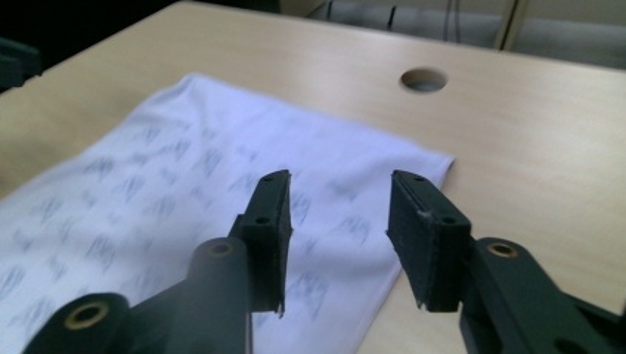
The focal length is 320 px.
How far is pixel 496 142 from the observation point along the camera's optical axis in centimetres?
28.5

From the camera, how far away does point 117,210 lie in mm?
302

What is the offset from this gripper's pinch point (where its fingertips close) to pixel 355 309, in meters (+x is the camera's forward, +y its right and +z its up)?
(0.098, 0.020, -0.078)

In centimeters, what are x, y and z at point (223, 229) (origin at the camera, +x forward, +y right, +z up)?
(26.8, -7.4, -4.3)

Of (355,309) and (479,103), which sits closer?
(355,309)

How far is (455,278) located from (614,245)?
0.718 feet

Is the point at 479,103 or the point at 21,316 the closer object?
the point at 21,316

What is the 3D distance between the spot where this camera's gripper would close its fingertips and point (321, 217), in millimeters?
151

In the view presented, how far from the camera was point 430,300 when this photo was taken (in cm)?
7.5

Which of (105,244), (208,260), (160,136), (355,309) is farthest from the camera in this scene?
(160,136)

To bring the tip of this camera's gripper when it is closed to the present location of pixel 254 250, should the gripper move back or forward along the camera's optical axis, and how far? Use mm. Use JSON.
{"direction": "back", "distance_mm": 38}

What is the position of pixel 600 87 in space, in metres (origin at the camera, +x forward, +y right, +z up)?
(0.310, 0.281, 0.088)

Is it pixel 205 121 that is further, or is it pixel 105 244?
pixel 205 121

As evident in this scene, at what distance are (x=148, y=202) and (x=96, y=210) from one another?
5.4cm

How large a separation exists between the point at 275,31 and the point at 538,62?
0.36 meters

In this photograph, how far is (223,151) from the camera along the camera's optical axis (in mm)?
334

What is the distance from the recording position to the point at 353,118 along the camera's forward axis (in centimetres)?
33.6

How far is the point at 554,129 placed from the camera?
0.28m

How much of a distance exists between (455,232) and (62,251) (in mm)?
329

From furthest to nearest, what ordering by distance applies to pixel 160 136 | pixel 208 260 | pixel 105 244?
pixel 160 136, pixel 105 244, pixel 208 260

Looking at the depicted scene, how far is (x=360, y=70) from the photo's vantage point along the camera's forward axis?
0.40 metres

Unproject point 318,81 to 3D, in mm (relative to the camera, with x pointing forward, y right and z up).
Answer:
(393, 8, 118)

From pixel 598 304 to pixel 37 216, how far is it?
1.508ft

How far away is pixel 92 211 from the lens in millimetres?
305

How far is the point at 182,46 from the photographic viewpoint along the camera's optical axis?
52.3 cm

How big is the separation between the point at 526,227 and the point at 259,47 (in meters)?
0.41

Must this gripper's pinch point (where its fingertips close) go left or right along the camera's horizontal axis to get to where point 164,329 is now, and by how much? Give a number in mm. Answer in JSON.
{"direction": "left", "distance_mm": 35}
